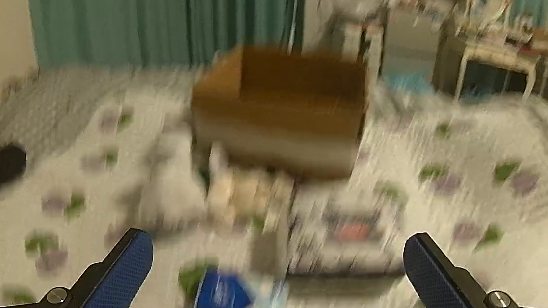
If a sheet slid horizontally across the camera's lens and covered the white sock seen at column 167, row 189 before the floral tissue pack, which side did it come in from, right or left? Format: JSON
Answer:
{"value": "left"}
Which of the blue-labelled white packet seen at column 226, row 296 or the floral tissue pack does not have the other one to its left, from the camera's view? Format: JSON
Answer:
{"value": "the blue-labelled white packet"}
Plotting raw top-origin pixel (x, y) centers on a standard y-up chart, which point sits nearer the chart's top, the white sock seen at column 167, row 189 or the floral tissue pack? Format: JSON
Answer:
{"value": "the floral tissue pack"}
